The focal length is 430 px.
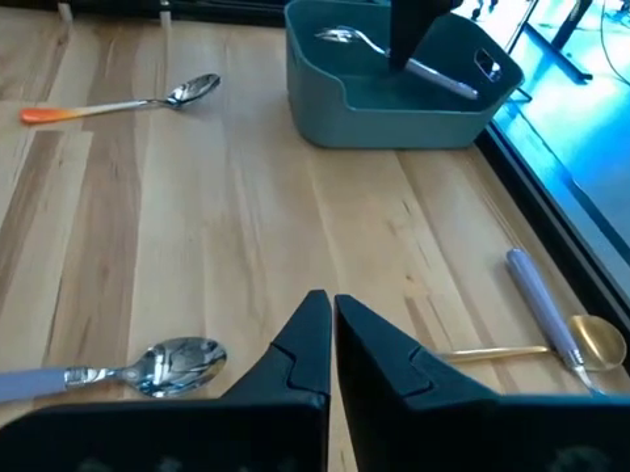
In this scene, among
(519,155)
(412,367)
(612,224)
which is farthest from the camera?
(612,224)

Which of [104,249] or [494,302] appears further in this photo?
[494,302]

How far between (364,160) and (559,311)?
0.647 ft

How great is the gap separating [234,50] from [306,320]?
46.5cm

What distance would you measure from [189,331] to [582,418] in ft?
0.796

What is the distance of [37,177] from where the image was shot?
12.08 inches

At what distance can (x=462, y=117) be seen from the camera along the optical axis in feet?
1.258

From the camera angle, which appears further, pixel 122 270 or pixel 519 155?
pixel 519 155

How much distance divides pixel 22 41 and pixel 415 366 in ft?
1.701

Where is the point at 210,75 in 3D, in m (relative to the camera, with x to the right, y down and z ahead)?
(-0.099, -0.153, 0.399)

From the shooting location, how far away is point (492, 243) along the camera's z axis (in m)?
0.350

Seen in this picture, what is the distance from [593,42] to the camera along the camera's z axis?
10.026ft

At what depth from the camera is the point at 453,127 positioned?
1.288 ft

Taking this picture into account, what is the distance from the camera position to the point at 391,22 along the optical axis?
0.366 m

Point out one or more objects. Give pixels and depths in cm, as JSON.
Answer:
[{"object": "teal tub", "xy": [399, 97], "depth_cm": 46.7}]

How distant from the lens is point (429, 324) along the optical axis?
288 millimetres

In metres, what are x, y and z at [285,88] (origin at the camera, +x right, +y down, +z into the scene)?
(-0.031, -0.155, 0.444)

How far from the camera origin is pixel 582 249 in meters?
0.338
